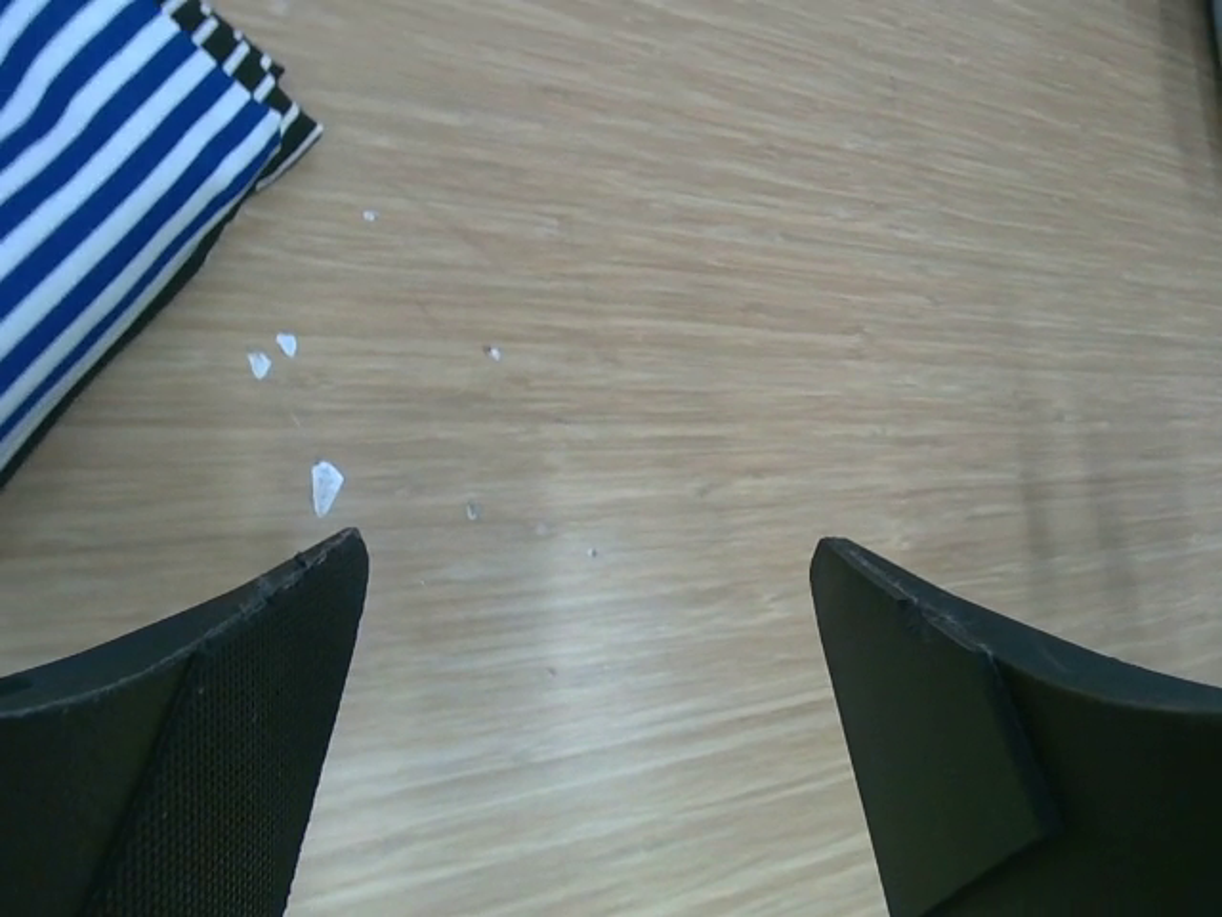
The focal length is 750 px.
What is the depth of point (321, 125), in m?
0.242
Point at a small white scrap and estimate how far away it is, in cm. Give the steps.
Location: (329, 478)
Opposite edges: (327, 463), (327, 512)
Apparent size = 512 - 463 = 49 px
True size ≈ 1.5 cm
Distance = focal length * true size / apparent size = 750 * 1.5 / 49 = 23.0 cm
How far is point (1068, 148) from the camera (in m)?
0.432
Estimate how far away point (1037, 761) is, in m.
0.076
